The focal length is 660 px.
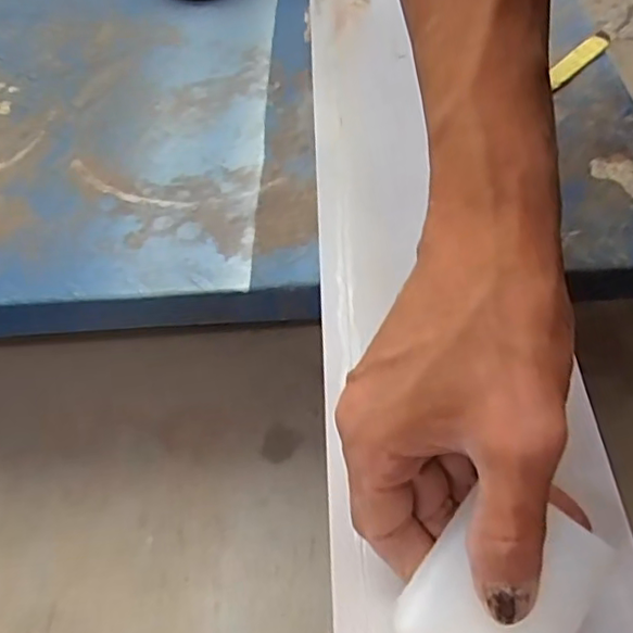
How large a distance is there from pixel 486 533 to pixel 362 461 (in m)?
0.046

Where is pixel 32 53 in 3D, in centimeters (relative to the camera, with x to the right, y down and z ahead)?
(-26.6, -24.6, 58.8)

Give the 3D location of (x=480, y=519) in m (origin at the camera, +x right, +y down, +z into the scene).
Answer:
(0.052, 0.064, 0.216)

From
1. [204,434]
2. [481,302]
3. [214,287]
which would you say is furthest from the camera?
[204,434]

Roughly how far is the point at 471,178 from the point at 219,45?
1.448ft

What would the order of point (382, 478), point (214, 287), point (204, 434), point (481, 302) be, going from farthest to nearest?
point (204, 434) > point (214, 287) > point (382, 478) > point (481, 302)

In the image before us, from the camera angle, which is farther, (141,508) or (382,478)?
(141,508)

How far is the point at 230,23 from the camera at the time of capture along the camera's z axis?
1.995 feet

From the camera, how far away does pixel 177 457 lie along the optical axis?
0.522 meters

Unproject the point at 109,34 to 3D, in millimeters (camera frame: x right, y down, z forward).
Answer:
(-195, -265, 592)

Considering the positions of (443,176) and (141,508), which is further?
(141,508)

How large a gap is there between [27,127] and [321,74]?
0.248 metres

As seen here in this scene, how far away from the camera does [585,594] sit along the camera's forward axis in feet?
0.772

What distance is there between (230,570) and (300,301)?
0.650 ft

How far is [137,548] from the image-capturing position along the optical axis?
476mm

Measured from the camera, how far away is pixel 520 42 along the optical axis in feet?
0.723

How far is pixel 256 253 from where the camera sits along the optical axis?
1.440ft

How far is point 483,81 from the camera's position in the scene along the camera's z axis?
21.6 cm

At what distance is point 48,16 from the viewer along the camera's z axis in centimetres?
62.1

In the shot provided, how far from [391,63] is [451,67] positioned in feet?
0.881

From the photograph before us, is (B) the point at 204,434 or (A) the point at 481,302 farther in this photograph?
(B) the point at 204,434

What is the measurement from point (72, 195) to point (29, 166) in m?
0.054

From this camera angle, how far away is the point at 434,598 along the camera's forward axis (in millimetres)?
242
